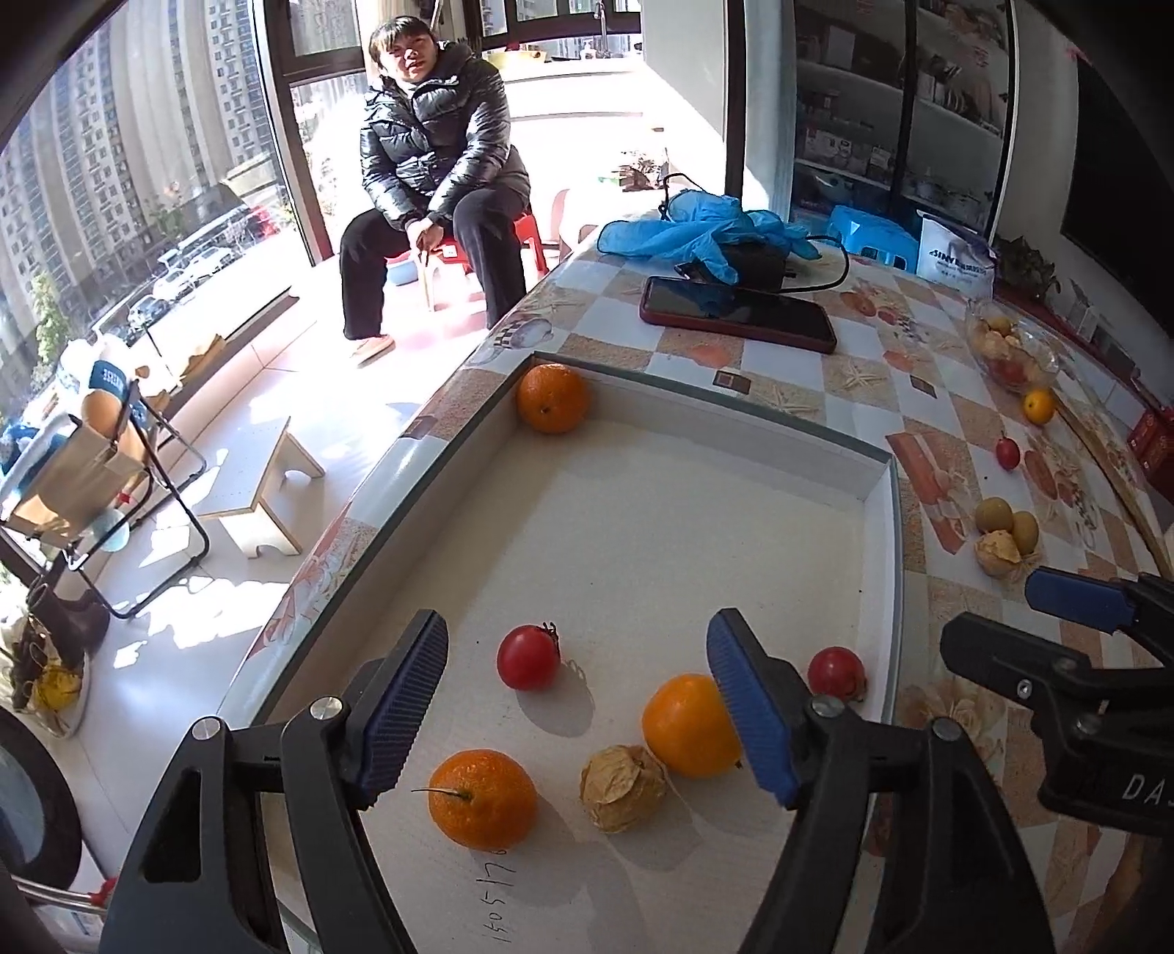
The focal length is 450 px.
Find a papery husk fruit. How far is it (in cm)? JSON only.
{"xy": [623, 786], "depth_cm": 11.7}
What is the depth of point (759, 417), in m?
0.213
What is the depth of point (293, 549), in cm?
84.0
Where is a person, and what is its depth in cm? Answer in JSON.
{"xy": [432, 183], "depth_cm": 98.6}
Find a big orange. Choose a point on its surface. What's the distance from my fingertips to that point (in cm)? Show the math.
Where the fingertips would meet: pixel (575, 618), depth ≈ 13.1 cm
Big orange: pixel (552, 398), depth ≈ 22.8 cm
Forward = object depth − fingertip depth = 22.8 − 13.1 = 9.7 cm
Right of the fingertips ≈ -1.2 cm
Down from the fingertips ≈ -8.8 cm
Total distance = √(forward² + right² + down²) = √(9.7² + (-1.2)² + (-8.8)²) = 13.2 cm
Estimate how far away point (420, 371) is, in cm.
124.1
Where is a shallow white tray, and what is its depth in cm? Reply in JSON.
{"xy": [881, 498], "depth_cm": 19.0}
